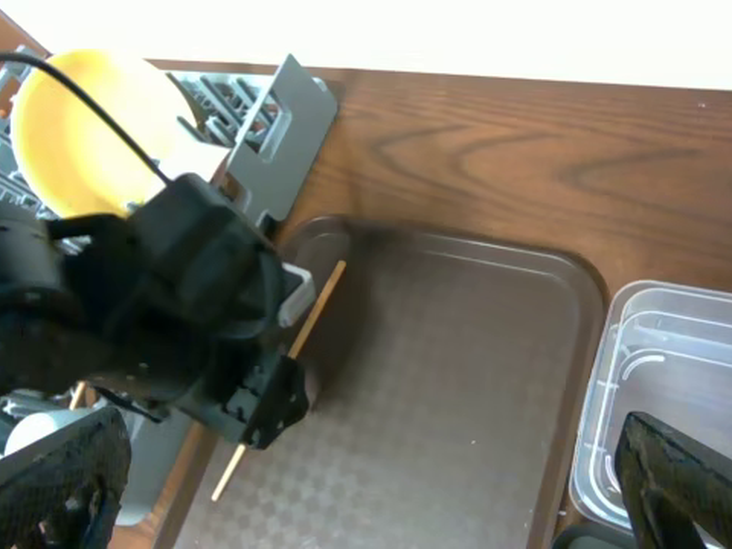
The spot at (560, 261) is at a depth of 40.3 centimetres.
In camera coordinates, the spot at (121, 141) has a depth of 51.3 centimetres.
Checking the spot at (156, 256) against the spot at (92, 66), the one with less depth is the spot at (156, 256).
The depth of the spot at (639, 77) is 44.2 centimetres.
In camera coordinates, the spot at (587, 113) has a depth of 45.5 centimetres.
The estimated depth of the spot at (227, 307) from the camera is 27.2 centimetres.
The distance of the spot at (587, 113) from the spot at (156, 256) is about 40.0 centimetres.
